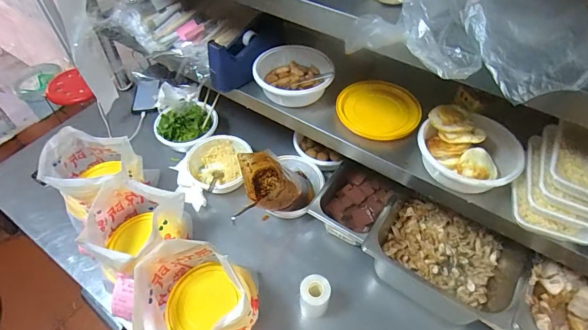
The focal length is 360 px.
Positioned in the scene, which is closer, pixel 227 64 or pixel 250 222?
pixel 227 64

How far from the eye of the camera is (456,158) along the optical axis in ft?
2.00

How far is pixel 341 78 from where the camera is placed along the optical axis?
101.9cm

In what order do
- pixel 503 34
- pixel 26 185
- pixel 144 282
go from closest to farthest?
pixel 503 34
pixel 144 282
pixel 26 185

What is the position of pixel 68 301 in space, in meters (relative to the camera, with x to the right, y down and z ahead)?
(-1.019, 0.616, 1.615)

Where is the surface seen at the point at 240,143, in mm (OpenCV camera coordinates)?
(-146, -57, 969)

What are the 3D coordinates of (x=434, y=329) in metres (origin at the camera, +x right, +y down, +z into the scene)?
(0.291, 0.342, 0.739)

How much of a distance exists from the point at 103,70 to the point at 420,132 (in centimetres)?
89.1

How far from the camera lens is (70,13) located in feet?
2.98

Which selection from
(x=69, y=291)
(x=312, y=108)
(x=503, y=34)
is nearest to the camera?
(x=503, y=34)

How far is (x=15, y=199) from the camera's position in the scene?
0.97m

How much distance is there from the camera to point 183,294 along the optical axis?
68.8 centimetres

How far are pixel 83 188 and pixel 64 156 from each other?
172mm

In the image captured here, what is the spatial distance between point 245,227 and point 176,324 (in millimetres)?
265

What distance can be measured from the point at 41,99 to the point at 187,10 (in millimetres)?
2043

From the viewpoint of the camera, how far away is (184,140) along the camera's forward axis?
3.242ft

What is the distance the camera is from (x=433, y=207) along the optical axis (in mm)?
834

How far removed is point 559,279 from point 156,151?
992mm

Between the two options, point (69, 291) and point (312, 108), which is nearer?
point (312, 108)

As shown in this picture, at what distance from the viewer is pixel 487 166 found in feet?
2.00

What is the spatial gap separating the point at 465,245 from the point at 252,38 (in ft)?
2.19

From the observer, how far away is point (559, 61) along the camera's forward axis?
1.378 feet

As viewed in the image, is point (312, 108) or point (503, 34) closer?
point (503, 34)
